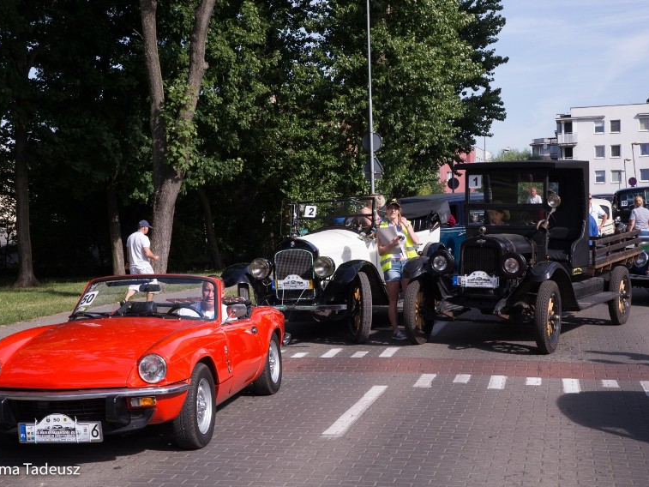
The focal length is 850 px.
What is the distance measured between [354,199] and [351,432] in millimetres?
7439

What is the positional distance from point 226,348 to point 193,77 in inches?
558

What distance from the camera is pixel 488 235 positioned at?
11.8 metres

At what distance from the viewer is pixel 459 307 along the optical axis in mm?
11802

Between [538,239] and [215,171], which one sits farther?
[215,171]

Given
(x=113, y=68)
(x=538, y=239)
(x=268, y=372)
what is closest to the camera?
(x=268, y=372)

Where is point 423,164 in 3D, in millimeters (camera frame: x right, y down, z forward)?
(3731, -2977, 32042)

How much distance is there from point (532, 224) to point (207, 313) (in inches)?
255

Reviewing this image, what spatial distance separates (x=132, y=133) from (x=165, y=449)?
804 inches

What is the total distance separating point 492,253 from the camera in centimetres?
1156

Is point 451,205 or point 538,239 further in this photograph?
point 451,205

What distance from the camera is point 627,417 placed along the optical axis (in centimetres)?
764

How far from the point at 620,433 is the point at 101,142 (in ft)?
67.9

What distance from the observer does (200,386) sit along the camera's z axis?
6.63 meters

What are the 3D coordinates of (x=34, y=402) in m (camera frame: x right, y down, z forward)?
(-2.05, 1.12, 5.99)

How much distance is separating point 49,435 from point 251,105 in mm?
23429

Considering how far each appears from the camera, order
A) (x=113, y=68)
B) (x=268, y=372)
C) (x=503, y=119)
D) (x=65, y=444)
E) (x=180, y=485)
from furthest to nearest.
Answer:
(x=503, y=119) > (x=113, y=68) > (x=268, y=372) > (x=65, y=444) > (x=180, y=485)

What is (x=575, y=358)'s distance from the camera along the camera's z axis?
10.9 metres

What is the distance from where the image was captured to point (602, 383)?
364 inches

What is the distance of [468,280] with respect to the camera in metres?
11.7

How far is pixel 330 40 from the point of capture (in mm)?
30069

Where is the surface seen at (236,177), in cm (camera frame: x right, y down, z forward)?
(-352, -265, 3389)

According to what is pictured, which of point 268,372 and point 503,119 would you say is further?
point 503,119
